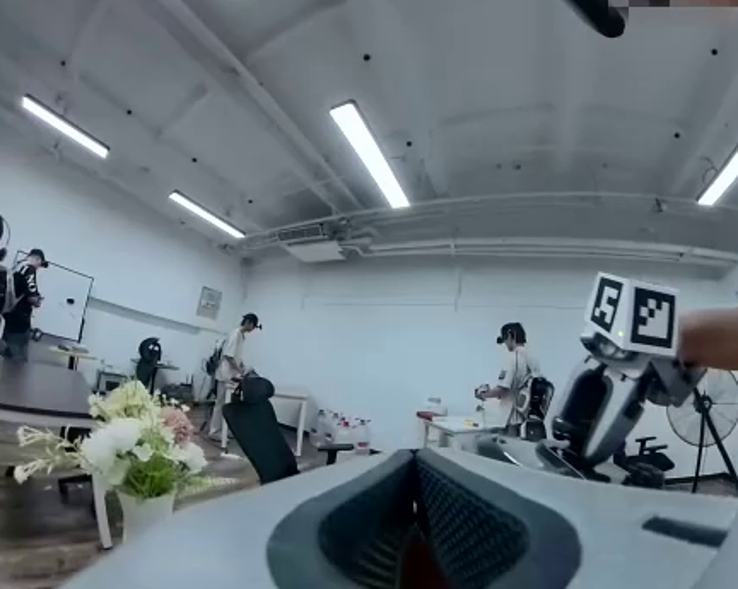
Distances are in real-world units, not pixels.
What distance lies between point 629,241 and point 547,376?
6.341 feet

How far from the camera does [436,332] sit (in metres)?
3.39

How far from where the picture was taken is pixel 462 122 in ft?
8.35

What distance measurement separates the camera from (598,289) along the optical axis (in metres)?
0.21

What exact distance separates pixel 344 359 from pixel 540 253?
10.240ft

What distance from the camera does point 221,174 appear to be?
139.97 inches

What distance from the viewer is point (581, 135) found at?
85.33 inches

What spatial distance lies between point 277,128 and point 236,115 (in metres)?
0.52

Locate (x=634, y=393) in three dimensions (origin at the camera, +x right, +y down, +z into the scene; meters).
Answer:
(0.237, 0.085, 0.148)

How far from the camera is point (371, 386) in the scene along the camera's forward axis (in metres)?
3.51

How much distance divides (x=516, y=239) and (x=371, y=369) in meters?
2.60

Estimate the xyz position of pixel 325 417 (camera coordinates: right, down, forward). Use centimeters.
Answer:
(-66.7, 175.5, 348.3)

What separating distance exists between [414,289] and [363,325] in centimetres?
95.3

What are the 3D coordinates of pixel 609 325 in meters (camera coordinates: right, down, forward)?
(0.224, 0.024, 0.180)

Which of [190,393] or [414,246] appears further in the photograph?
[190,393]

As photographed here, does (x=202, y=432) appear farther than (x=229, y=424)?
Yes

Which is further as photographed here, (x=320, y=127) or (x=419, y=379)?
(x=419, y=379)

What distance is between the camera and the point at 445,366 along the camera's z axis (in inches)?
124.96

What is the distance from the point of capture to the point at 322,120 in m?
2.74

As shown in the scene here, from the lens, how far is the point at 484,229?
137.08 inches

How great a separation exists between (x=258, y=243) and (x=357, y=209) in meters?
2.12

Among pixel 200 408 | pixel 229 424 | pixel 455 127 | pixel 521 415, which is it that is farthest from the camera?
pixel 200 408

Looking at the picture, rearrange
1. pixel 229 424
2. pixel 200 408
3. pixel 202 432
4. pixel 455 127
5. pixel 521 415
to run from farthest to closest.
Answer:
1. pixel 200 408
2. pixel 202 432
3. pixel 455 127
4. pixel 521 415
5. pixel 229 424
